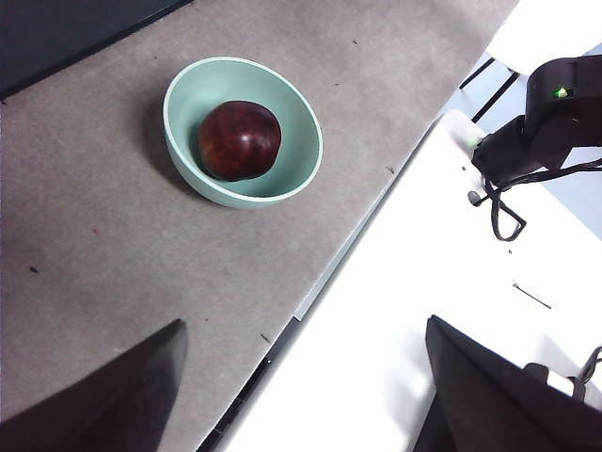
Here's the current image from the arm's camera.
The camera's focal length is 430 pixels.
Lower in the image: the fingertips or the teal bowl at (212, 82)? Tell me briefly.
The fingertips are lower in the image.

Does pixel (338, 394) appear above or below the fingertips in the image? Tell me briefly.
In the image, pixel (338, 394) is below the fingertips.

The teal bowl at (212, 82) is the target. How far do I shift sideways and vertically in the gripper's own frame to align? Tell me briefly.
Go 3.0 in to the left and 2.3 in up.

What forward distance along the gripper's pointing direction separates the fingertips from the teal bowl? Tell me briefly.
Close to 9.9 in.

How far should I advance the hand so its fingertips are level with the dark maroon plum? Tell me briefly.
I'd say 8.1 in.

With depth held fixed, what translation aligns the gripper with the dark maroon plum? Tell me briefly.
2.0 in to the left and 1.0 in up.

